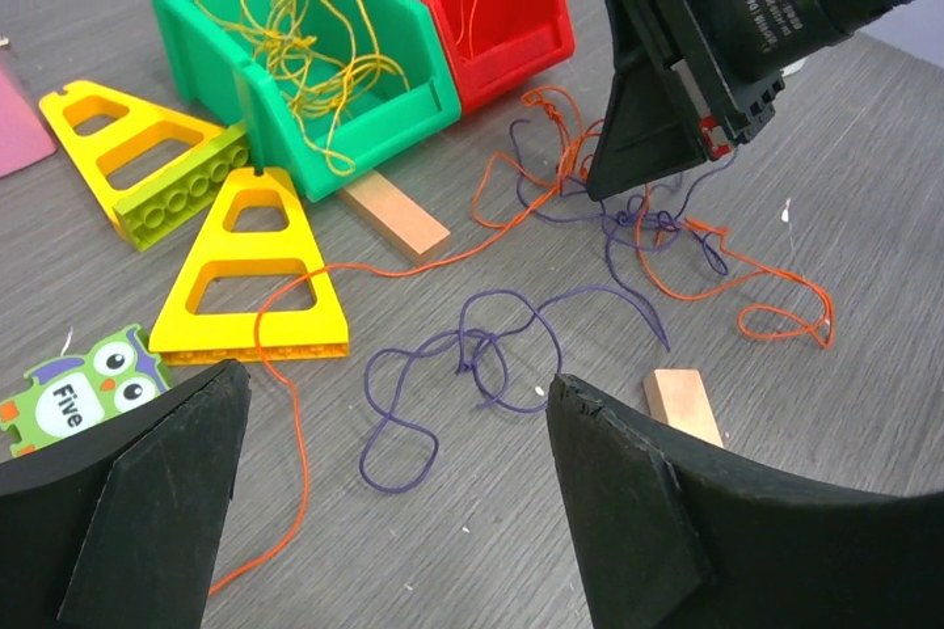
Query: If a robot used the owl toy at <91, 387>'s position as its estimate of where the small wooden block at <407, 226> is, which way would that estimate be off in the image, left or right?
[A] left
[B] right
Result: A
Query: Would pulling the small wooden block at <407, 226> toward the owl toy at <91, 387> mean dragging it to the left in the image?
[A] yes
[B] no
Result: A
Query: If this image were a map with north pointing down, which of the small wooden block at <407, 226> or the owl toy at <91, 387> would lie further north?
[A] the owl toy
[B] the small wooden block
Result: A
